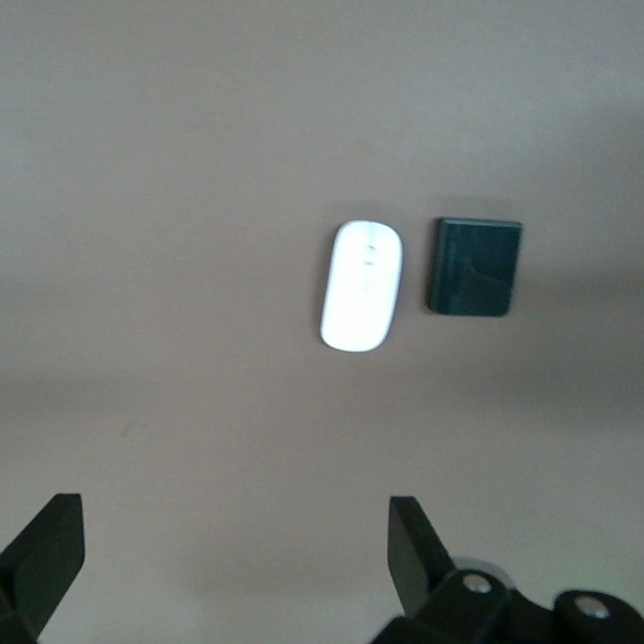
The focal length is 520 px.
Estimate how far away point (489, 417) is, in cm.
49.7
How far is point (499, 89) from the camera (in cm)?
42.8
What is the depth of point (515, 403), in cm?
49.5
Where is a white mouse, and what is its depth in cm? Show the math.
Position in the image: (366, 248)
Edges: (351, 350), (373, 222)
Size in pixels = √((373 − 351)² + (350 − 222)²) = 130 px
Physical size ≈ 11.0 cm
Distance = focal length × physical size ÷ size in pixels = 520 × 11.0 ÷ 130 = 44.0 cm
